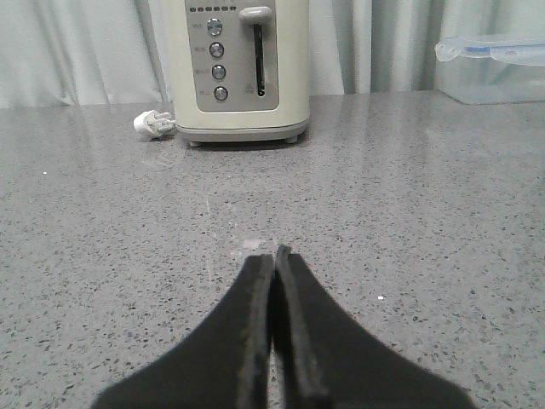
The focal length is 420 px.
Question: Give me the range from the camera to the white plug at pixel [154, 123]. (in millimetres) Just the number.
Answer: 481

Question: Give me the range from the camera to the grey speckled countertop at pixel [408, 214]. (in millimetres) Just the number.
Answer: 309

Question: Give me the range from the camera to the cream toaster at pixel [238, 72]. (in millimetres) Just the number.
Answer: 408

Question: Give me the range from the camera to the spot at [294, 105]. (in millimetres) Just the number.
Answer: 431

Question: Give me the range from the camera to the spot at [139, 290]. (in millimetres) Just the number.
Answer: 242

Question: Give me the range from the camera to the spot at [215, 45]. (in millimetres) Just the number.
Answer: 397

